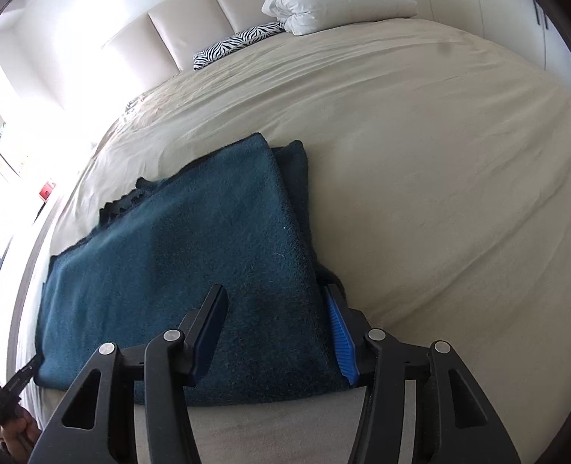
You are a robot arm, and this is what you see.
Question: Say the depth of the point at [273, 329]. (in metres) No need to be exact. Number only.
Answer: 0.11

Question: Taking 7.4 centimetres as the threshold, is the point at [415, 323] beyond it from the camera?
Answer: yes

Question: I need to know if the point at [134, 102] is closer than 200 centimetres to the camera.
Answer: yes

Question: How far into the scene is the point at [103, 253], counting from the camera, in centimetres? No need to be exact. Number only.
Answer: 20

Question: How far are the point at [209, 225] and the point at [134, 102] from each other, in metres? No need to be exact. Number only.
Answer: 1.53

